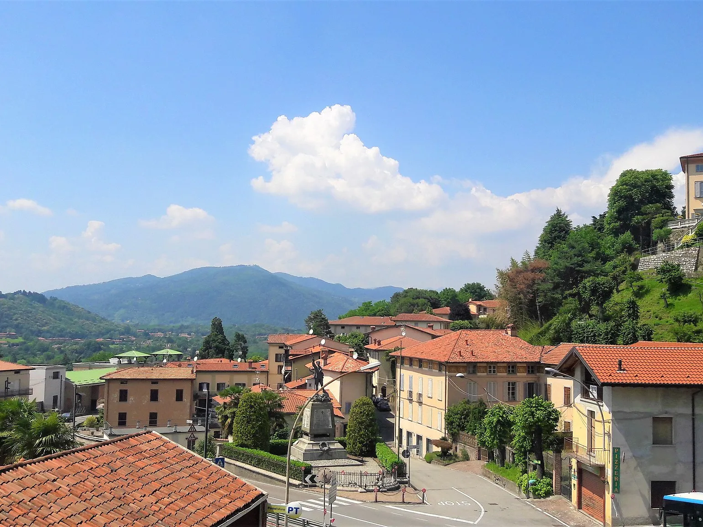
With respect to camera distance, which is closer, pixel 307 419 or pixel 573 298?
pixel 307 419

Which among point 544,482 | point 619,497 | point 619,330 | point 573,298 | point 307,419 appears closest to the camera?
point 619,497

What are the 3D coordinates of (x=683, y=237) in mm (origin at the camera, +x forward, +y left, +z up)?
(75584, -39027, 3083)

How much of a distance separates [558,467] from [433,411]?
17645 millimetres

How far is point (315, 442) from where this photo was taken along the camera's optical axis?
41.9 meters

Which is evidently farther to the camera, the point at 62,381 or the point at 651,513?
the point at 62,381

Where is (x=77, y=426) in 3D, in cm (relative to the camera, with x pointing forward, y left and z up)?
(5544, 2339, -1395)

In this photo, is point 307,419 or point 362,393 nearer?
point 307,419

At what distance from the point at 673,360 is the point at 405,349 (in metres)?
32.2

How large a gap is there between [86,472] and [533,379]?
41795 millimetres

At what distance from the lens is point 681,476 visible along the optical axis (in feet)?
90.4

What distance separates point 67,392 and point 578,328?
5951cm

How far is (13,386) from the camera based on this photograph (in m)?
70.1

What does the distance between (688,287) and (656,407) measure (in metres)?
44.0

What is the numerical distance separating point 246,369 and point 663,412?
49.7m

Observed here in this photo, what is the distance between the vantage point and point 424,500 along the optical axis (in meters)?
33.7

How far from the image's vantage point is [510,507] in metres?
31.6

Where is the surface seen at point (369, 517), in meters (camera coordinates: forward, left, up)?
(30.08, -0.83, -11.83)

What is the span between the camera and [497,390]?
161 feet

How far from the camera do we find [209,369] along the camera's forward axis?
6810 centimetres

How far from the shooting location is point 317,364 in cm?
4218

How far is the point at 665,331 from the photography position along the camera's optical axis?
58.0 metres

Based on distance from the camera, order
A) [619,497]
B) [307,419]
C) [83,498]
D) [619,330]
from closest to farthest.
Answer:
[83,498] < [619,497] < [307,419] < [619,330]
